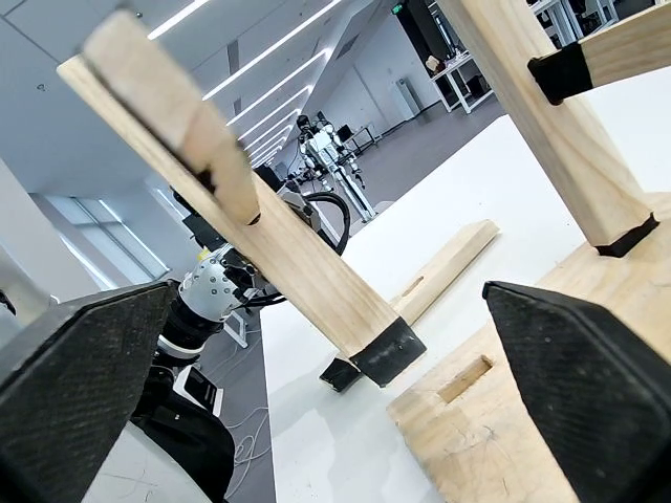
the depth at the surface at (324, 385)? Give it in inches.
13.0 inches
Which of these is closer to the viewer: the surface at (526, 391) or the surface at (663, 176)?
The surface at (526, 391)
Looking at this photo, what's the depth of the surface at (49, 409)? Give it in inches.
2.1 inches
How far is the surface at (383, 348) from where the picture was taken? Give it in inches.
7.2 inches
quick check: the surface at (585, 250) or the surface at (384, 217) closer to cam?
The surface at (585, 250)
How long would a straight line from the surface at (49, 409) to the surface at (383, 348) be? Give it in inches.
6.0 inches
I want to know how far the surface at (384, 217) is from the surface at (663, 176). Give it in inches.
17.9 inches
